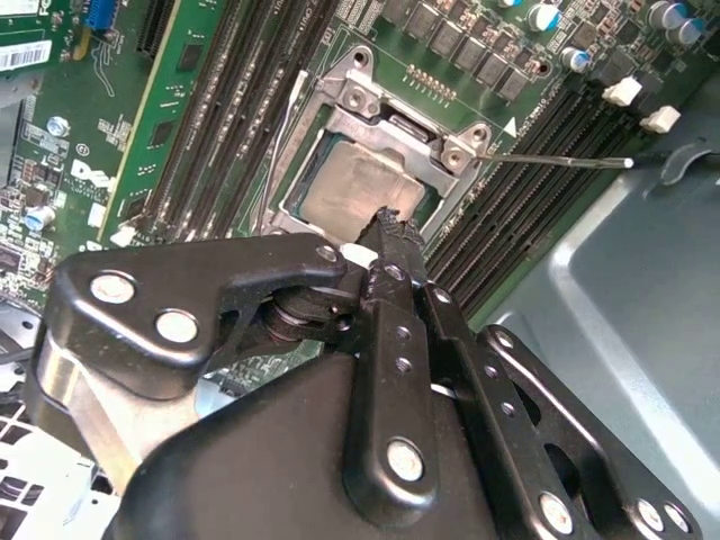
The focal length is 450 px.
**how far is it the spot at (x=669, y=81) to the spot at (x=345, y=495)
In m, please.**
about 0.194 meters

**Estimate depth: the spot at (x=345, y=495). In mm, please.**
about 61 millimeters

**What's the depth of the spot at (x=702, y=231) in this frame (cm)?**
about 15.2 centimeters

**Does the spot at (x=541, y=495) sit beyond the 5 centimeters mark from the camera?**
yes

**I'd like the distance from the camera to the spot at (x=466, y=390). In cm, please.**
about 8.8 centimeters

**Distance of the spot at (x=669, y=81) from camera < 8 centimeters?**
no

